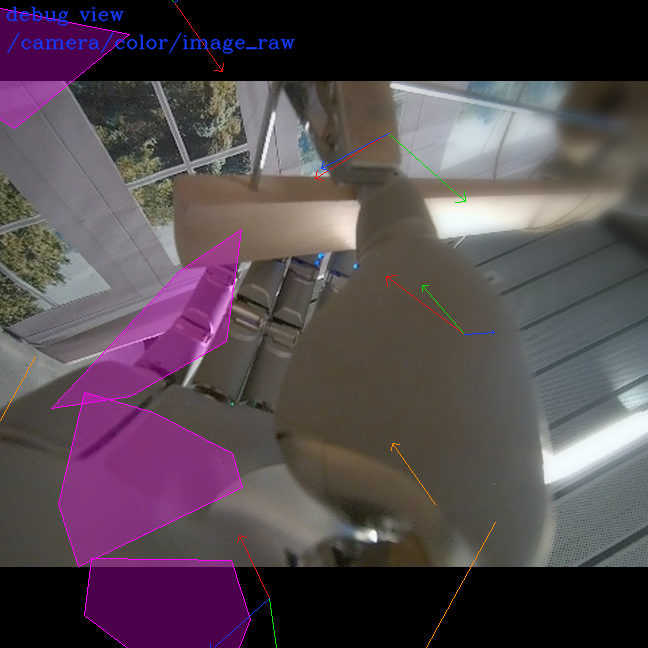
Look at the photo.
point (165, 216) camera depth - 60 cm
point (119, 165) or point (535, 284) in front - Point (119, 165)
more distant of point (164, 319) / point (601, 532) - Point (601, 532)
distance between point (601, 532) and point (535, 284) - 103 cm
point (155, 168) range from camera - 52 cm
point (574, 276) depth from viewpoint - 170 cm
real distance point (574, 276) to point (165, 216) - 196 cm
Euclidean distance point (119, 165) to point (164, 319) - 40 cm
